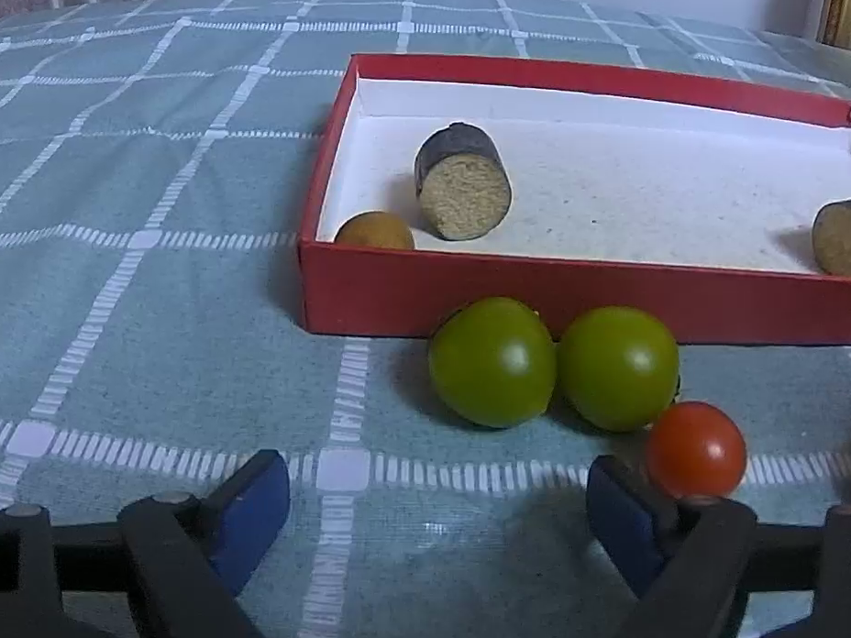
In the wrist camera image, does the green tomato at (491,360) need to be moved right or left to be at the small red tomato at (695,447)?
=> Right
Considering only width, is the green tomato at (491,360) too wide to pass between fingers opened to 80 mm? True or false?
=> False
